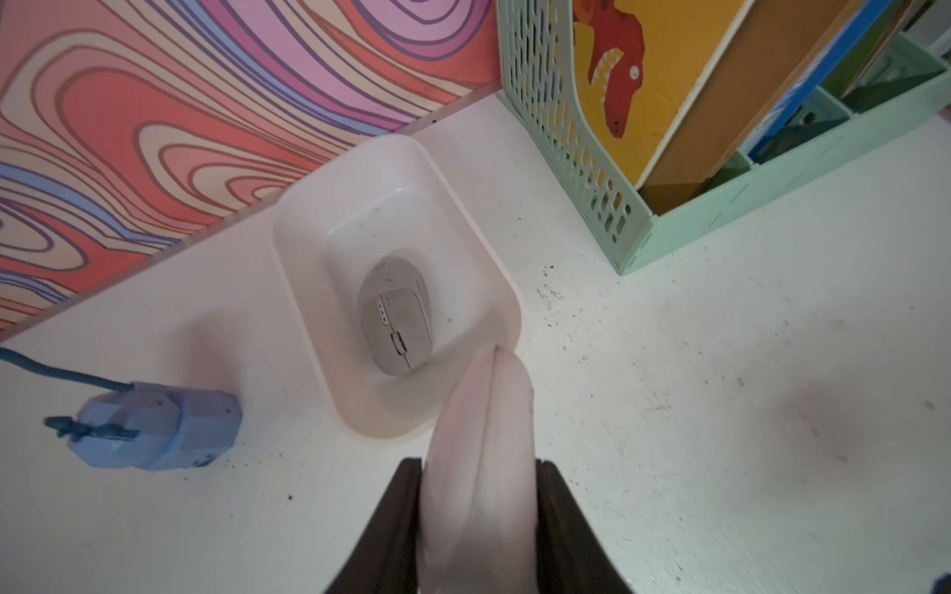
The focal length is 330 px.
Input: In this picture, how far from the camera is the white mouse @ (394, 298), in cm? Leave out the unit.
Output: 28.7
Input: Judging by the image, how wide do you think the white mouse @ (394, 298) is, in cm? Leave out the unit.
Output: 6.1
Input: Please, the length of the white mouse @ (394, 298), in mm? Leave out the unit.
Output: 104
